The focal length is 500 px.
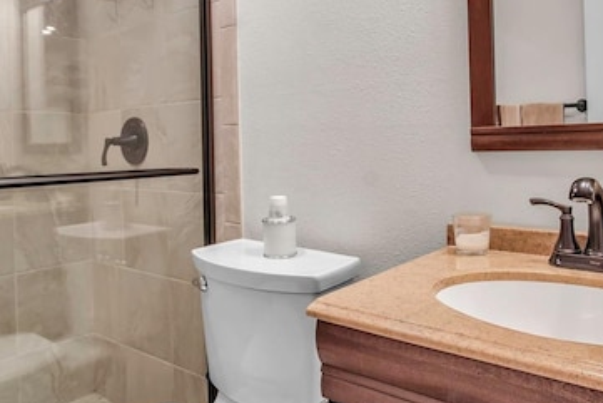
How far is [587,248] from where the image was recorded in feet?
3.01

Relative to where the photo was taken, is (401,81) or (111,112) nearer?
(401,81)

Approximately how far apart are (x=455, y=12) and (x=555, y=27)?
0.78ft

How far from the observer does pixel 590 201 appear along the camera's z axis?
0.88 metres

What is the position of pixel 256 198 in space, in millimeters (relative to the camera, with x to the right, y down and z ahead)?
(-138, -16, 1648)

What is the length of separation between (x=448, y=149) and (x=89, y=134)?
3.58 feet

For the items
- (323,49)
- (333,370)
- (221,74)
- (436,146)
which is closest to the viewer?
(333,370)

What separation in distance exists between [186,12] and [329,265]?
1.01 m

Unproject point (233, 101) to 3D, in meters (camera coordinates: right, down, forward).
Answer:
(-0.22, -0.34, 1.67)

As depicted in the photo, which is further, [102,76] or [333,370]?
[102,76]

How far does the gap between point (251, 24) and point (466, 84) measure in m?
0.78

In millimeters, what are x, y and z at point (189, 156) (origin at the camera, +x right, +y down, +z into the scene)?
(-367, -157, 1732)

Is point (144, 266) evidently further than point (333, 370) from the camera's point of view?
Yes

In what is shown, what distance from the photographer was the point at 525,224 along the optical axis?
3.51 feet

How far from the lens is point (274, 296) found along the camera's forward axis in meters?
1.21

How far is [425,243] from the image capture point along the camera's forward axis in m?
1.24

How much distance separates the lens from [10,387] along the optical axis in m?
1.64

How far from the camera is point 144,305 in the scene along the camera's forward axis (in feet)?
5.85

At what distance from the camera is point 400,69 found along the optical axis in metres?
1.24

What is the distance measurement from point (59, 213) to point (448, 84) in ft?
4.13

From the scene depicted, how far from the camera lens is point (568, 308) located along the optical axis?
88cm

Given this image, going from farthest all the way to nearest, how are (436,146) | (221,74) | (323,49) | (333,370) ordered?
(221,74) → (323,49) → (436,146) → (333,370)

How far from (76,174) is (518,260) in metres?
1.25
